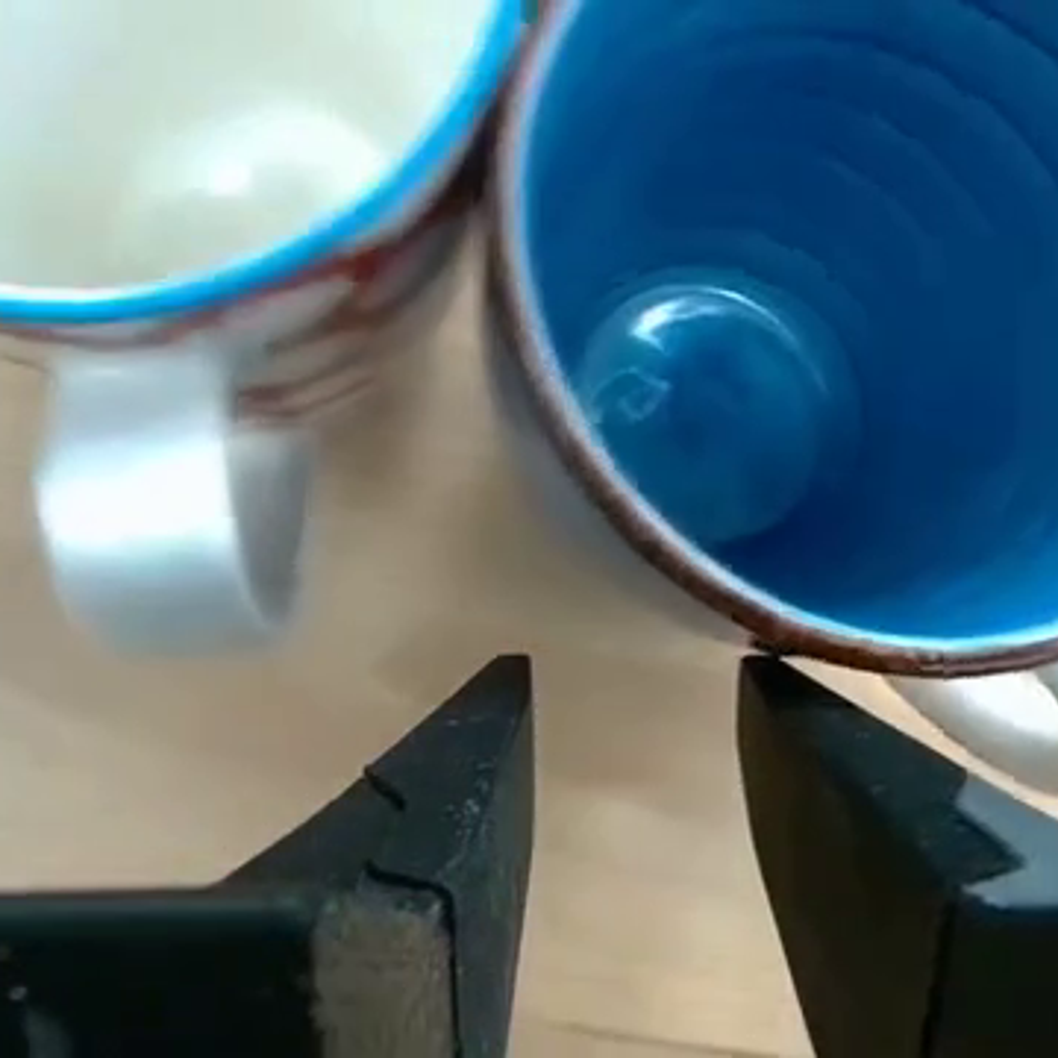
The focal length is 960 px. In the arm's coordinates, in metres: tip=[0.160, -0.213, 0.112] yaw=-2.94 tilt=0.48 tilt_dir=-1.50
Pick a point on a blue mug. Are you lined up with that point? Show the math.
Blue mug: pixel (906, 292)
Spot straight below the gripper: (585, 673)
Gap right in the picture ≈ 0.047 m
Gap up in the picture ≈ 0.062 m
Picture right, in the arm's axes = (cos(yaw), sin(yaw)) = (cos(-2.94), sin(-2.94)) = (-0.980, -0.200)
Picture up, in the arm's axes = (-sin(yaw), cos(yaw)) = (0.200, -0.980)
Move = gap right × picture right + gap up × picture up = 0.047 × (-0.980, -0.200) + 0.062 × (0.200, -0.980) = (-0.034, -0.070) m
New position = tip + move = (0.160, -0.213) + (-0.034, -0.070) = (0.126, -0.283) m
Length of the move = √((-0.034)² + (-0.070)²) = 0.078 m
Lined up (within 0.02 m)? 0.078 ≥ 0.02, so no
